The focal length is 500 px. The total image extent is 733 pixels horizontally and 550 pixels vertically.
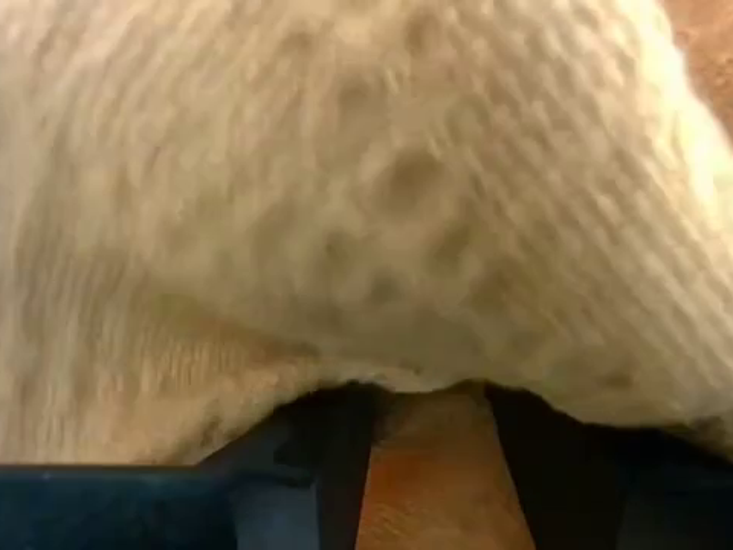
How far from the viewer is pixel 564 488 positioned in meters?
0.069

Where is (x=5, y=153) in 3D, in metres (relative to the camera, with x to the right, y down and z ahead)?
(-0.053, -0.018, 0.073)

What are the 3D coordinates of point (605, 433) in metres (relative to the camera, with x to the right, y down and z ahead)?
(0.031, 0.020, 0.062)

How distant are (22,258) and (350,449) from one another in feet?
0.189

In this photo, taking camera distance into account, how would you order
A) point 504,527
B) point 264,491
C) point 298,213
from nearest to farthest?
1. point 264,491
2. point 298,213
3. point 504,527

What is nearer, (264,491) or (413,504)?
(264,491)

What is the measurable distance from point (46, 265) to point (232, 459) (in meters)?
0.044

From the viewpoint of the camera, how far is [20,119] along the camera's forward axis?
0.072 m

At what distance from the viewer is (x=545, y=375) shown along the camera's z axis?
0.061 meters

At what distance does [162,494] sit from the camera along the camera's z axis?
3.5cm

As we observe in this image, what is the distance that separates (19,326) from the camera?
0.254 feet

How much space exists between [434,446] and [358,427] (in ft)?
0.095

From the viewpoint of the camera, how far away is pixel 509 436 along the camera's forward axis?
9.0 cm

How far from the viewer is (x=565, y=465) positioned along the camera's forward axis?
0.068m

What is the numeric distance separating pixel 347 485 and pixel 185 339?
0.032 meters

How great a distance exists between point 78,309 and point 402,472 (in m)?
0.067

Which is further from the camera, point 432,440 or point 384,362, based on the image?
point 432,440

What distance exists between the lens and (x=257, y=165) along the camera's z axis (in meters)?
0.062

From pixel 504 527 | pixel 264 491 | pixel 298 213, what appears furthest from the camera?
pixel 504 527

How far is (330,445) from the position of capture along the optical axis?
6.3 cm

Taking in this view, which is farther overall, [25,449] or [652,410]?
[25,449]

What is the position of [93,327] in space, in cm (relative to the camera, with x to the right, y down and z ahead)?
(-4.2, 0.8, 7.6)

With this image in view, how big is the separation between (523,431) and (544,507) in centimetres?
1.2
